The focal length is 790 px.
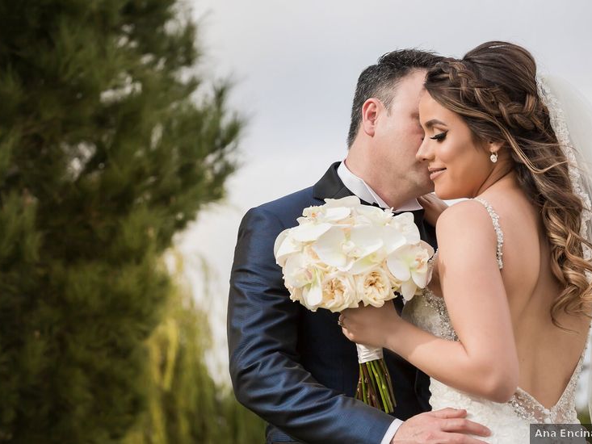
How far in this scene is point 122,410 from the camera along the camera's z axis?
5695 millimetres

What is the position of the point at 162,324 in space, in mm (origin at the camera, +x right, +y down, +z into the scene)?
(-1066, 825, 6331)

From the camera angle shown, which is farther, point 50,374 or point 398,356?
point 50,374

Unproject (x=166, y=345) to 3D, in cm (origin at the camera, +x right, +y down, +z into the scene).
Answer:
(-104, 99, 636)

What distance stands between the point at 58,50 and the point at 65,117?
48 cm

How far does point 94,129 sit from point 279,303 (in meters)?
3.70

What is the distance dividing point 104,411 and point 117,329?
0.60m

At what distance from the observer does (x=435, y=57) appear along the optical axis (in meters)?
3.03

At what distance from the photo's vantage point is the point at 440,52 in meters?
3.21

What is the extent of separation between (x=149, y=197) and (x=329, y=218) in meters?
4.11

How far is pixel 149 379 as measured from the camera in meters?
6.11

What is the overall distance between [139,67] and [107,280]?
1706mm

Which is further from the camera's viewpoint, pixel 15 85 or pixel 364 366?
pixel 15 85

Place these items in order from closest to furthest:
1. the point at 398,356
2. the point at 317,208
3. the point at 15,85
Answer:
1. the point at 317,208
2. the point at 398,356
3. the point at 15,85

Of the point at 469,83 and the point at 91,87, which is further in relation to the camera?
the point at 91,87

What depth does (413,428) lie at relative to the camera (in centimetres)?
225

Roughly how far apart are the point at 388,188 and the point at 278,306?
2.33ft

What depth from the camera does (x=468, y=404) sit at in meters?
2.23

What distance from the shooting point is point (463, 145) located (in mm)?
2316

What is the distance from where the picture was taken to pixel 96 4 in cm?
564

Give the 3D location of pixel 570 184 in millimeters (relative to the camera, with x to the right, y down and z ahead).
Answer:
(827, -113, 2350)

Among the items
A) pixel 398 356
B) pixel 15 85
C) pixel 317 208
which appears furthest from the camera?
pixel 15 85

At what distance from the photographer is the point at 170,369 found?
20.5ft
